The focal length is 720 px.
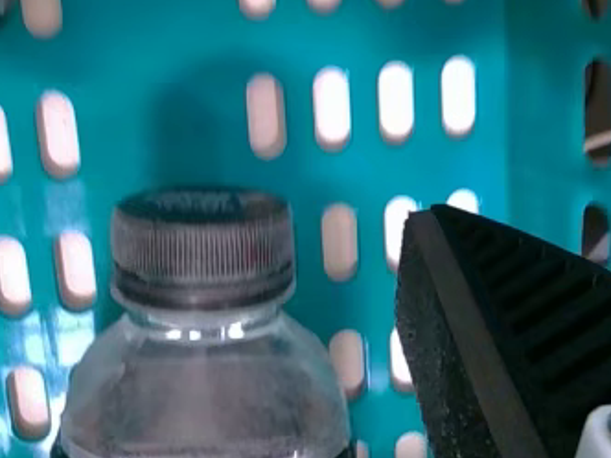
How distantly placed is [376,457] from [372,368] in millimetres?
29

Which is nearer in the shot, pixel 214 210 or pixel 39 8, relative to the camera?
pixel 214 210

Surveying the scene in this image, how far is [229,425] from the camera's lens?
146 millimetres

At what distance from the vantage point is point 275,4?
0.19 metres

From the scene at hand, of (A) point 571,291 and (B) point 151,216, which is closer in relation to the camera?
(A) point 571,291

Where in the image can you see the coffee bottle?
(203,422)

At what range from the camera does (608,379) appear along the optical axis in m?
0.08

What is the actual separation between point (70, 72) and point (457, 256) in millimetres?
119

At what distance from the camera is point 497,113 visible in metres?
0.20

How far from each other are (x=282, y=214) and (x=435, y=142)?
0.07 metres

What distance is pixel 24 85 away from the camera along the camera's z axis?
0.18m

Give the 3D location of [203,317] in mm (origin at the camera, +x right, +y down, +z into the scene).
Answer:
(-21, 18, 146)

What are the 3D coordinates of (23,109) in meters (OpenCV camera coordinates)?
(-0.074, -0.031, 0.181)

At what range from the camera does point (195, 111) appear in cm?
18.9

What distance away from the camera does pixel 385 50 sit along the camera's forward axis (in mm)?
194

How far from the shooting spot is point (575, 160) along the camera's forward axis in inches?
7.12

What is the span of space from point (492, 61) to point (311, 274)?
78mm

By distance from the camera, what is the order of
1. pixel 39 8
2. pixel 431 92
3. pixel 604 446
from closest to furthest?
pixel 604 446 → pixel 39 8 → pixel 431 92
